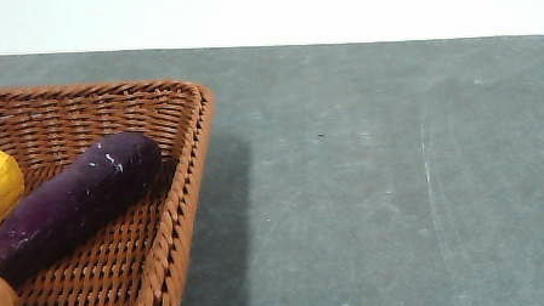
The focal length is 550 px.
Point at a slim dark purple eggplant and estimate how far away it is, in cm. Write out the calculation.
Location: (112, 175)
Edge pixels: (51, 180), (93, 233)
Apparent size = √((93 - 51)² + (233 - 180)²) = 68 px
True size ≈ 3.8 cm
Distance from the camera = focal length × true size / apparent size = 550 × 3.8 / 68 = 30.7 cm
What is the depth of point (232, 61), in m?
0.675
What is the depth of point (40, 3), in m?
0.655
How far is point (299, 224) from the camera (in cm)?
37.9
